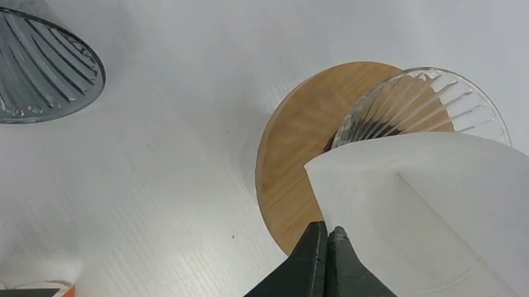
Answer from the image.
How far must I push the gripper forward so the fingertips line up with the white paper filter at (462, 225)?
0.025 m
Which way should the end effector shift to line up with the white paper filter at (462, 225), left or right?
right
